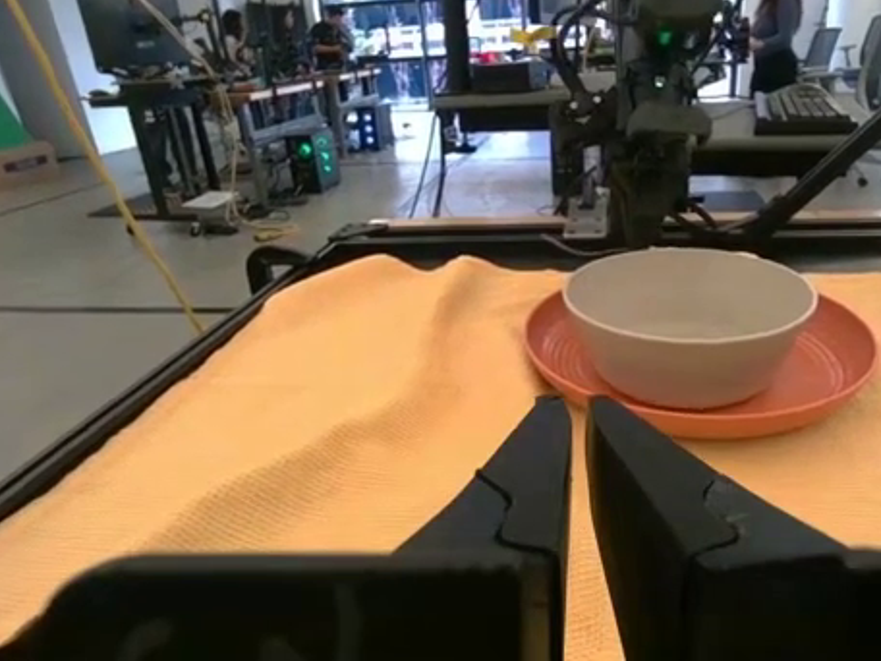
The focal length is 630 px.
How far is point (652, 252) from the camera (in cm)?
51.1
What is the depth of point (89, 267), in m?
3.731
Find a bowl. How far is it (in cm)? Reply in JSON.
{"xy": [692, 314], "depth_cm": 50.9}
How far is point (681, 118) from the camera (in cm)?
44.6
